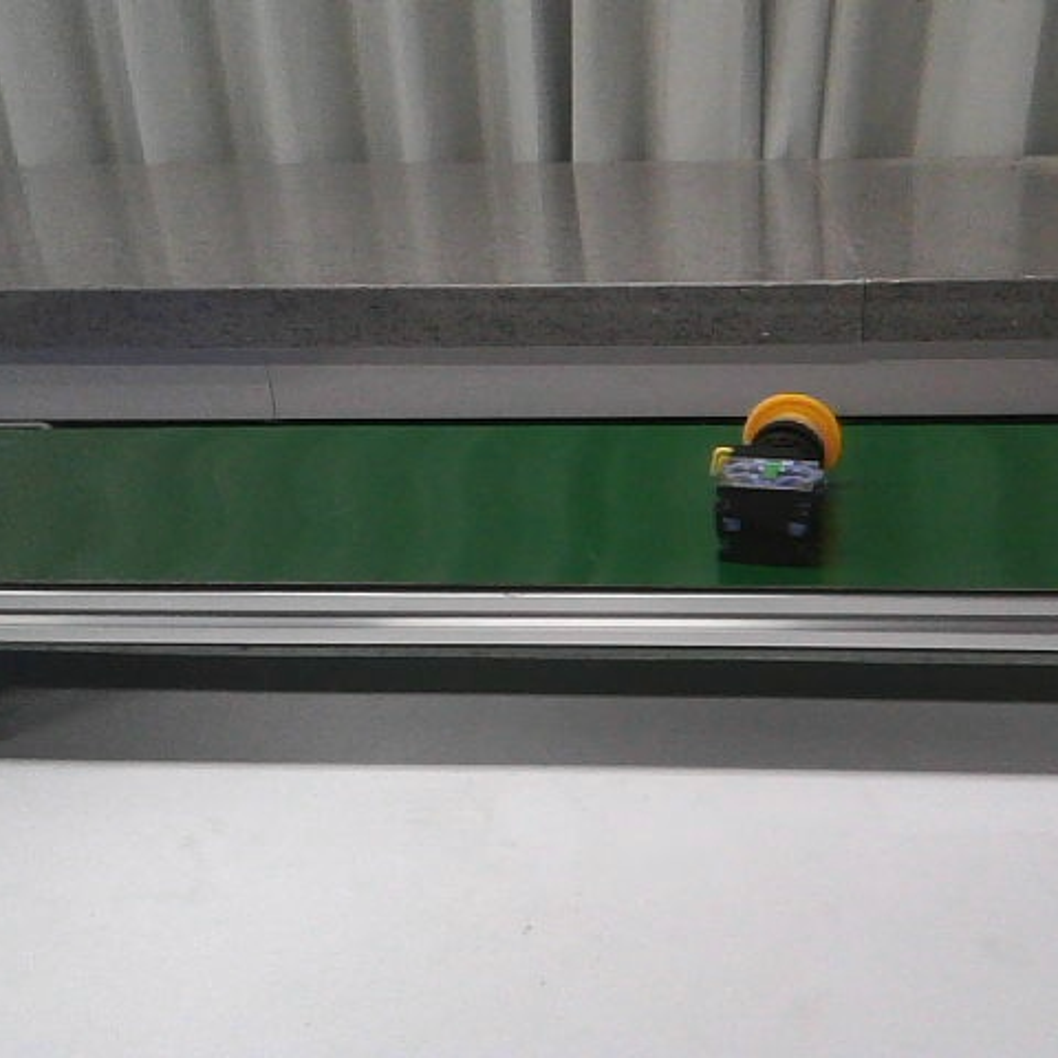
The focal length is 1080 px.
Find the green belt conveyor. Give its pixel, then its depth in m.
(591, 536), 0.391 m
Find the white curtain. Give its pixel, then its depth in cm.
(67, 82), 125.4 cm
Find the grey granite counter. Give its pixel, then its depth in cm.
(80, 256), 130.1 cm
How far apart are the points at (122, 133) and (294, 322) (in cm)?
88.0
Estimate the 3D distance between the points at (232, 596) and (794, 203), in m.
0.996
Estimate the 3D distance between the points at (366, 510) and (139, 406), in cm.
38.8
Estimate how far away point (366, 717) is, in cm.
41.0
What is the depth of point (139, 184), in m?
1.356
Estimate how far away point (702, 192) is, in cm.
124.4
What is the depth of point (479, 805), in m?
0.362
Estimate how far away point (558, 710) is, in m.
0.410
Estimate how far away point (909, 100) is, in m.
1.246
